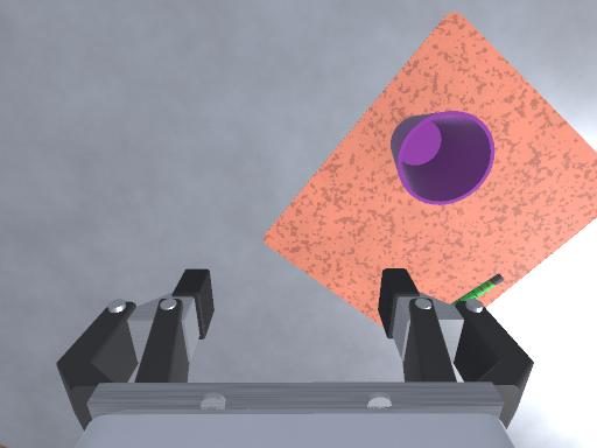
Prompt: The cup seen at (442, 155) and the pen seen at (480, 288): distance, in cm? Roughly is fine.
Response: Roughly 17 cm.

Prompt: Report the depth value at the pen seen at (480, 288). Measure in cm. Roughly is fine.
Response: Roughly 40 cm.

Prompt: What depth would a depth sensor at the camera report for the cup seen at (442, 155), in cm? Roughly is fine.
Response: Roughly 33 cm.

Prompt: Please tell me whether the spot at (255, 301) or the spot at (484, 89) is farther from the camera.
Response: The spot at (255, 301).

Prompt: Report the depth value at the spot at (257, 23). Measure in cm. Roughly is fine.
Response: Roughly 31 cm.

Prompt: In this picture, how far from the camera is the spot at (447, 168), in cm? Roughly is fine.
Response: Roughly 32 cm.

